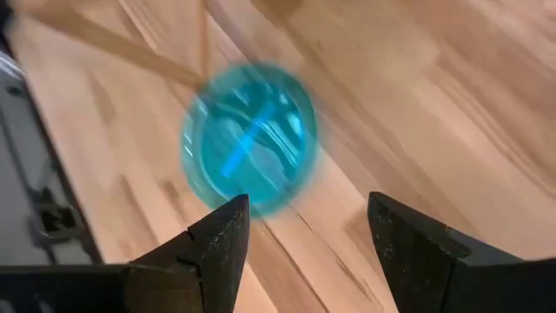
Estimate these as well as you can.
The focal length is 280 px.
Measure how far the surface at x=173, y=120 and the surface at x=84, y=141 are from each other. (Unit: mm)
I get 174 mm.

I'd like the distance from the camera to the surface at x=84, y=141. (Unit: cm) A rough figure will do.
That's 41 cm.

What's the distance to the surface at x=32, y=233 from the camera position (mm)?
Its depth is about 347 mm.

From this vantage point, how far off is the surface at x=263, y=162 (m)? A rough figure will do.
0.29 m.

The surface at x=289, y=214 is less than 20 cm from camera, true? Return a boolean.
false

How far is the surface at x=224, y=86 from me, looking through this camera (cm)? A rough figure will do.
I'd estimate 32 cm.

